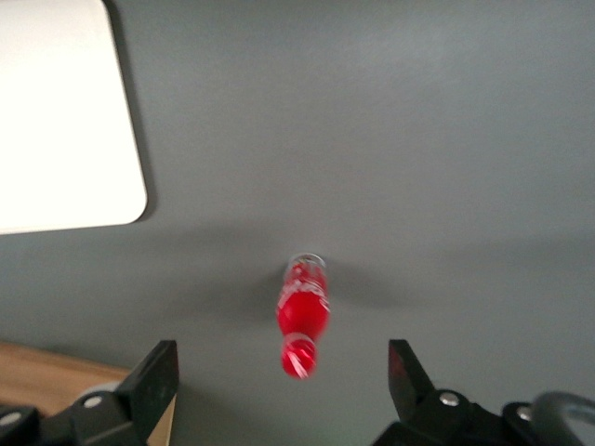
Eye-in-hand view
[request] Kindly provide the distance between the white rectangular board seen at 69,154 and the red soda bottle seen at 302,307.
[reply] They're about 0.324 m apart.
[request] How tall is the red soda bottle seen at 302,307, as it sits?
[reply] Its top is 0.183 m up.
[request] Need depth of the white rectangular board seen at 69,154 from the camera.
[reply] It's about 0.411 m away.
